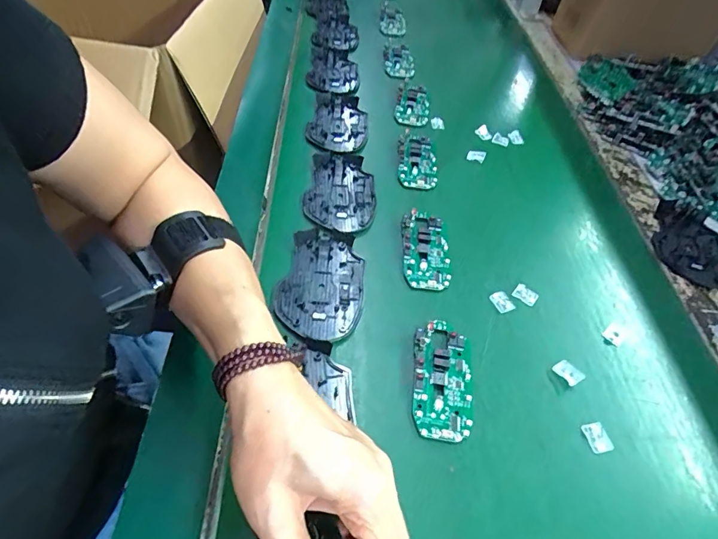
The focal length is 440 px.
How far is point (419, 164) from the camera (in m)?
0.494
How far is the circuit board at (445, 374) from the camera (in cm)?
34.3
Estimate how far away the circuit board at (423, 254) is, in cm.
42.4
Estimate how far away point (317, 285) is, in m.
0.378
